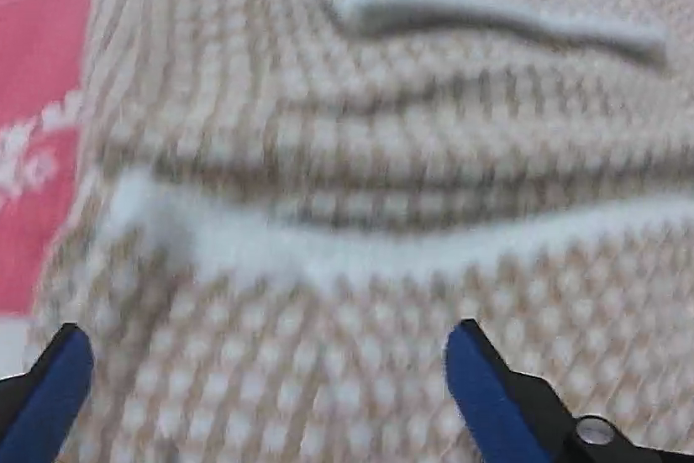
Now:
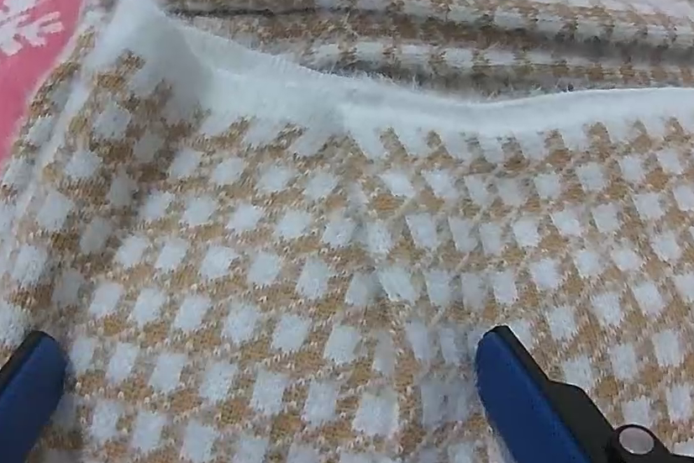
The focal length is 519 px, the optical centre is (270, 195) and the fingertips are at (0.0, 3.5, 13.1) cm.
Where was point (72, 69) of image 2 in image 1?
[84, 231]
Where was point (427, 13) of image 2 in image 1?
[370, 172]
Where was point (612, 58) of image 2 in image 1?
[527, 190]
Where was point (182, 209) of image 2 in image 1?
[185, 344]
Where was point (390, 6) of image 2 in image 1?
[339, 170]
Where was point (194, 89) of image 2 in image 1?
[185, 251]
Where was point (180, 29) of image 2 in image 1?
[171, 203]
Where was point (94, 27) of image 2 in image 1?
[96, 191]
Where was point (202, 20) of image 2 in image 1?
[186, 184]
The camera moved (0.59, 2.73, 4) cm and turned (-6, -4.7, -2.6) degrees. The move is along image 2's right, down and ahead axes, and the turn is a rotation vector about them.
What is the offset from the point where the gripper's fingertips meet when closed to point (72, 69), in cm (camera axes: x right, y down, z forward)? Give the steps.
Match in image 1: (84, 231)
Lens distortion: too large to triangulate
Depth ≈ 13.8 cm
Right of the camera ≈ -5.7 cm
Down from the camera ≈ -3.6 cm
Offset = (right, down, depth) − fingertips = (-5.7, -3.6, 13.8) − (0.0, 3.5, 13.1) = (-5.7, -7.1, 0.7) cm
Would the fingertips close on that exact spot? no
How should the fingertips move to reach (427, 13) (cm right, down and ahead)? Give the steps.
Match in image 1: (370, 172)
Lens distortion: too large to triangulate
Depth ≈ 14.1 cm
Right of the camera ≈ 4.6 cm
Down from the camera ≈ -5.4 cm
Offset = (right, down, depth) − fingertips = (4.6, -5.4, 14.1) − (0.0, 3.5, 13.1) = (4.6, -8.9, 1.0) cm
Would the fingertips close on that exact spot? no
